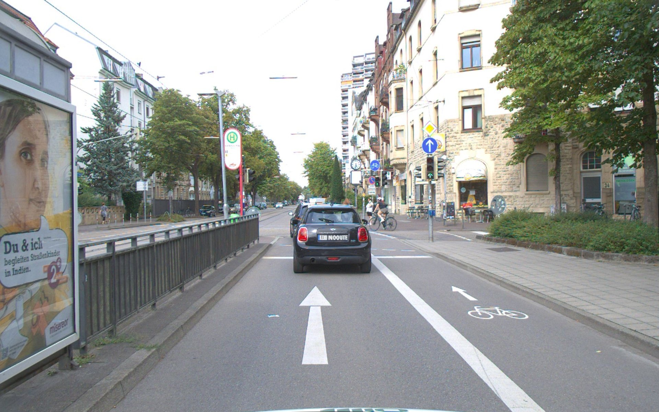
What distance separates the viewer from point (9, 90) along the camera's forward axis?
11.7ft

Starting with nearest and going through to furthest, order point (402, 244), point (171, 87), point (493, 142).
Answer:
1. point (402, 244)
2. point (493, 142)
3. point (171, 87)

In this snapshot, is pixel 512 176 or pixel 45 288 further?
pixel 512 176

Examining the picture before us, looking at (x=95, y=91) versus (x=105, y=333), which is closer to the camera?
(x=105, y=333)

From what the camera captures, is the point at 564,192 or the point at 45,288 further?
the point at 564,192

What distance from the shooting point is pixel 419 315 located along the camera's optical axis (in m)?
7.40

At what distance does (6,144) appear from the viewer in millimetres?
3537

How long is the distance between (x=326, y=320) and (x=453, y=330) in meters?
1.58

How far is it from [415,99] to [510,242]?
27.9 m

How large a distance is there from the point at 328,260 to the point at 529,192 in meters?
22.5

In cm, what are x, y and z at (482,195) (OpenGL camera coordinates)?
(1055, 51, -3974)

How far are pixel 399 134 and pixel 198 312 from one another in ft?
139

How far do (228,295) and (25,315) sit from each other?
5192 mm

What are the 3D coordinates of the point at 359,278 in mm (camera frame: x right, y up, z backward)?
(491, -1430, -10929)

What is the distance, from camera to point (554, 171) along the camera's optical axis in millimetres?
27270

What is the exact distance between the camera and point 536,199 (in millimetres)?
30963

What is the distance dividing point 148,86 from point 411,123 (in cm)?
4855

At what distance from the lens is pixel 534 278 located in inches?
394

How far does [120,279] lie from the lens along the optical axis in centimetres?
575

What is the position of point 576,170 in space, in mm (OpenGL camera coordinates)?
(13015, 1665, -29806)

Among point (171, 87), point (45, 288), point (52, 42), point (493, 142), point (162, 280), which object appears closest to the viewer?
point (45, 288)

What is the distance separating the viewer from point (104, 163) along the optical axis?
4852 centimetres

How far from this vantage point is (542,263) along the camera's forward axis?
1190 centimetres
